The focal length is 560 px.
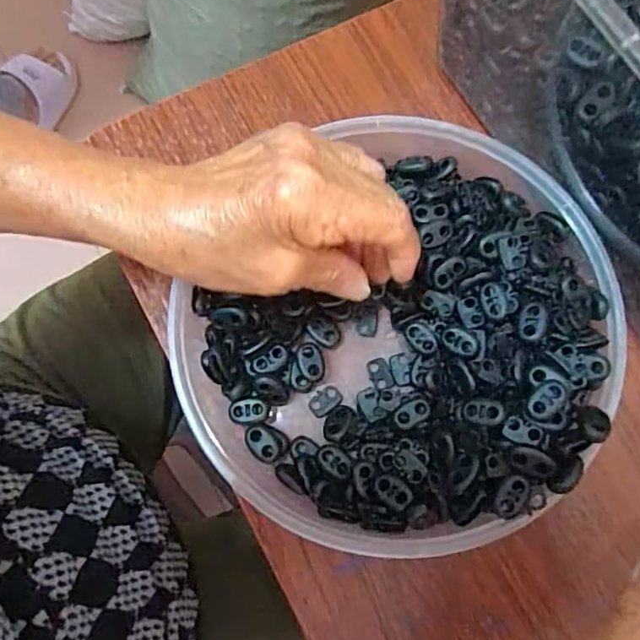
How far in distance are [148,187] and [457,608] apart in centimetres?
25.3

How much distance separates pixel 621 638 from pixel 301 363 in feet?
0.611

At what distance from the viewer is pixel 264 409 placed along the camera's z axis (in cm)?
29.5

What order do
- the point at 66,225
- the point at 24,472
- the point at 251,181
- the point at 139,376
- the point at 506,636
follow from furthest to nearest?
the point at 139,376 → the point at 24,472 → the point at 506,636 → the point at 66,225 → the point at 251,181

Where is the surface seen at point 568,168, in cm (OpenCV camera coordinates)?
(13.3, -8.1, 29.4)

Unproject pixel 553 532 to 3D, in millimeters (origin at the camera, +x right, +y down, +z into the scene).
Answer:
(127, 115, 290)

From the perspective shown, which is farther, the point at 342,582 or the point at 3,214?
the point at 342,582

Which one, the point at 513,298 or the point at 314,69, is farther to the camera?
the point at 314,69

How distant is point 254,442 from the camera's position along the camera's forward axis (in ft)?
0.953

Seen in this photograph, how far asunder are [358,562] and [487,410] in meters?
0.108

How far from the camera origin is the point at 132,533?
12.89 inches

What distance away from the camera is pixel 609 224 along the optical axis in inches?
11.39

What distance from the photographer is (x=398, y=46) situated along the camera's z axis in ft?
1.212

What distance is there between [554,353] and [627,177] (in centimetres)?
8.8

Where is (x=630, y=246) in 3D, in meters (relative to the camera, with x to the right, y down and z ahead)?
(0.164, -0.038, 0.286)

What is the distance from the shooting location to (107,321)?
490mm

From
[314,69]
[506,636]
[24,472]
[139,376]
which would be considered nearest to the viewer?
[506,636]

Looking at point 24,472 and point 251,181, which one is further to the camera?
point 24,472

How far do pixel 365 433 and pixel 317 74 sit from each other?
0.777 feet

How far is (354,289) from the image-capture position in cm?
27.3

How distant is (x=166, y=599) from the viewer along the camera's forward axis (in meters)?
0.324

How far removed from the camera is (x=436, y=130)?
12.32 inches

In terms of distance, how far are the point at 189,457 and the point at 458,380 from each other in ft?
1.584
